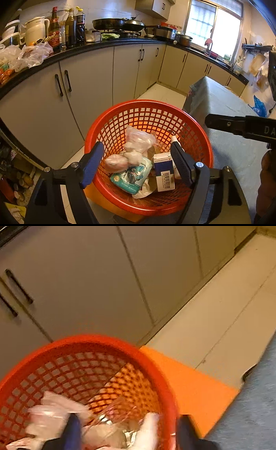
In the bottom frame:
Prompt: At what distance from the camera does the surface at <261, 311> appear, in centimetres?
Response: 108.4 cm

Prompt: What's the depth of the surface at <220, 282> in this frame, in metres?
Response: 1.276 m

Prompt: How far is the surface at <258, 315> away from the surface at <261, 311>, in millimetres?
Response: 29 mm

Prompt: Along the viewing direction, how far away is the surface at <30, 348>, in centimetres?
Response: 70.4 cm

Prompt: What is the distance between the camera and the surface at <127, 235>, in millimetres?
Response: 774 mm

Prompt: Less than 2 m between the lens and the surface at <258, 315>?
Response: yes

